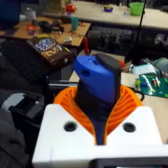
(1) Please verify whether the lens is less than 600 millimeters from the spot at pixel (60,34).
Options: Yes | No
Solution: No
(2) How much more distant from the viewpoint is the spot at pixel (134,45) than the spot at pixel (155,64)?
Options: 1100 millimeters | 613 millimeters
Solution: 1100 millimeters
(3) Please verify whether the lens is less than 550 millimeters from the spot at pixel (7,100).
Options: No | Yes
Solution: Yes
(4) distance camera the spot at pixel (6,110)
Options: 391 millimeters | 79 millimeters | 230 millimeters | 135 millimeters
Solution: 391 millimeters
(5) The spot at pixel (20,70) — depth?
Options: 1877 millimeters | 898 millimeters | 3926 millimeters
Solution: 898 millimeters
(6) Depth of the spot at pixel (158,113) from the viewer?
Options: 1141 millimeters | 673 millimeters | 397 millimeters
Solution: 673 millimeters
(7) what's the real distance the spot at pixel (134,45) to the spot at pixel (20,70)
Options: 1700 millimeters | 845 millimeters
Solution: 1700 millimeters
